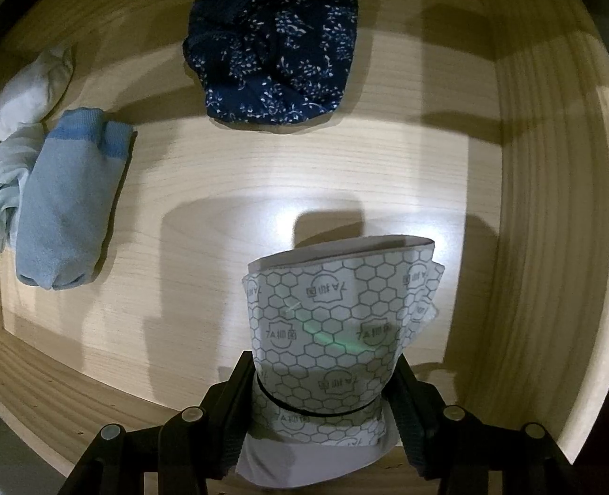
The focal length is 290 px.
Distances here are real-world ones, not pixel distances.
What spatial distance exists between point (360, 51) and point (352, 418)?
6.44 inches

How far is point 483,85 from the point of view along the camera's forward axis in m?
0.12

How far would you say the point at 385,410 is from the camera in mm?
89

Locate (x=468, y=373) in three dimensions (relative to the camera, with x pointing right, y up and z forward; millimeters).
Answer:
(90, -67, 130)

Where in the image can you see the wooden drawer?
(554, 199)

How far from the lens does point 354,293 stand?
7.5 centimetres

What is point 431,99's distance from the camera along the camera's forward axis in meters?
0.12

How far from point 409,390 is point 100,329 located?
0.19 m

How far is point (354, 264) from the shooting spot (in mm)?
75

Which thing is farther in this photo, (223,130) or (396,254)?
(223,130)

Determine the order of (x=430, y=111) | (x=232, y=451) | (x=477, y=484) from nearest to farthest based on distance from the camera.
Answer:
(x=477, y=484) < (x=232, y=451) < (x=430, y=111)

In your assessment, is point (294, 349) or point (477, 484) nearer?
point (477, 484)

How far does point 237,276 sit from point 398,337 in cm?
8.6

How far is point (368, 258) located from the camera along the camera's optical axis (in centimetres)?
7.4

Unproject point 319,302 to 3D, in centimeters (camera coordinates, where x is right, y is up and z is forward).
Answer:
(0.4, -1.5, 7.6)

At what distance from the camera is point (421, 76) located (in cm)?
12.1

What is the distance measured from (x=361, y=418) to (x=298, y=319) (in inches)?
1.66

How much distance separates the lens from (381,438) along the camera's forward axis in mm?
87

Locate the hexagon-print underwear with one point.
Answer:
[336, 313]
